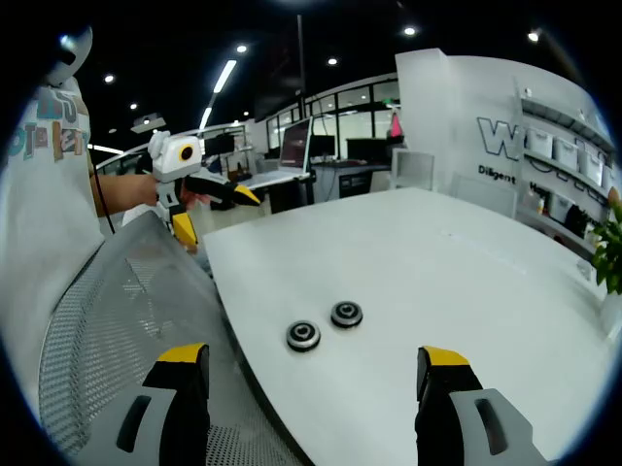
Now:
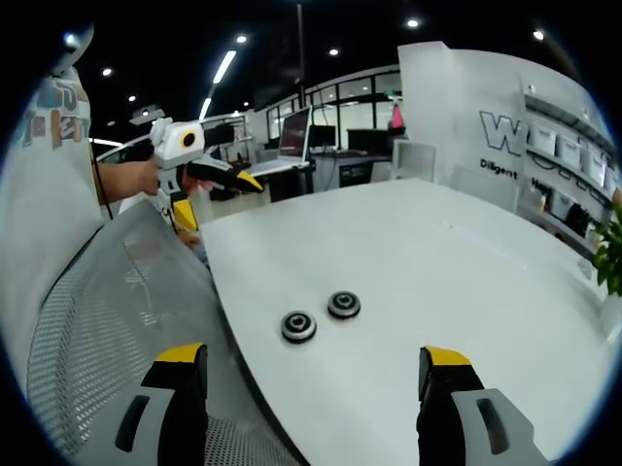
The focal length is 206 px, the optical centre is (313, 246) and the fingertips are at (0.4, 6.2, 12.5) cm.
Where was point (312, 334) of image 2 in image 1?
[316, 343]
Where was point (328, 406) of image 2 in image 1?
[334, 412]
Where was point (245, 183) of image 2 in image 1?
[242, 197]
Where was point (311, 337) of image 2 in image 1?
[315, 346]
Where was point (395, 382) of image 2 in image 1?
[396, 387]
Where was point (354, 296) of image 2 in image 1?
[356, 306]
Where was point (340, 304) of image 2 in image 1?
[343, 313]
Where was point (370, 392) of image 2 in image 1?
[373, 398]
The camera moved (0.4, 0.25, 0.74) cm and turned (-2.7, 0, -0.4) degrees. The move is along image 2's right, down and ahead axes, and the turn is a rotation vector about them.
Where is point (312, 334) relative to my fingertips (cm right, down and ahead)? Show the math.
Match in image 1: (316, 343)
Lens distortion: small
Corrected for the turn = (316, 343) rotated by (2.7, 0, 0.4) degrees = (315, 331)
Shift in x = 315 − 312 = 3 px, too small to triangulate
Depth ≈ 22.7 cm
Right of the camera ≈ -0.1 cm
Down from the camera ≈ 10.4 cm
Offset = (right, down, depth) − fingertips = (-0.1, 10.4, 22.7) − (0.4, 6.2, 12.5) = (-0.5, 4.2, 10.2) cm
Is that point where the fingertips would close? no
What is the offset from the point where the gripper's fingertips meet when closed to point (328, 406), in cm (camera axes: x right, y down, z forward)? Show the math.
Match in image 1: (334, 412)
Lens distortion: too large to triangulate
Depth ≈ 15.7 cm
Right of the camera ≈ 1.5 cm
Down from the camera ≈ 15.7 cm
Offset = (right, down, depth) − fingertips = (1.5, 15.7, 15.7) − (0.4, 6.2, 12.5) = (1.1, 9.5, 3.2) cm
Is that point where the fingertips would close? no
